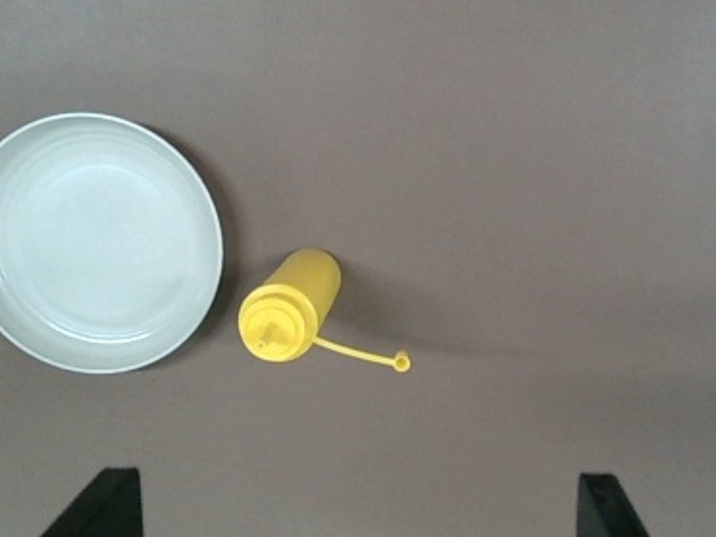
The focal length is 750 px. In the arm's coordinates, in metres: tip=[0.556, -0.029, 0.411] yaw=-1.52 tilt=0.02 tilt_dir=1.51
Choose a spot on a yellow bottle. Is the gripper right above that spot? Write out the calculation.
Yellow bottle: pixel (283, 312)
Going straight down, the gripper lands at: (406, 235)
Gap right in the image: about -0.068 m
Gap up in the image: about -0.024 m
Image right, in the arm's axes = (cos(yaw), sin(yaw)) = (cos(-1.52), sin(-1.52)) = (0.051, -0.999)
Image up, in the arm's axes = (-sin(yaw), cos(yaw)) = (0.999, 0.051)
Move = gap right * image right + gap up * image up = -0.068 * (0.051, -0.999) + (-0.024) * (0.999, 0.051) = (-0.027, 0.067) m
New position = tip + move = (0.556, -0.029) + (-0.027, 0.067) = (0.529, 0.038) m
Length of the move = sqrt((-0.027)^2 + 0.067^2) = 0.072 m
Lined up (within 0.02 m)? 0.072 >= 0.02, so no
